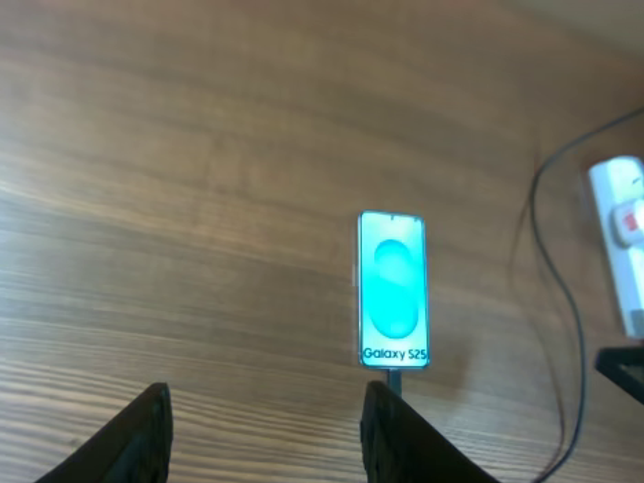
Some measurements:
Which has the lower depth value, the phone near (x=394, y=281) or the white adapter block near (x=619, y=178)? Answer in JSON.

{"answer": "phone"}

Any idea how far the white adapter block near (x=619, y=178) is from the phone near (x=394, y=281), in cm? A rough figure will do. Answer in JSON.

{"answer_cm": 32}

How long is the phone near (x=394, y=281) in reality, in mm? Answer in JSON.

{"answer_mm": 146}

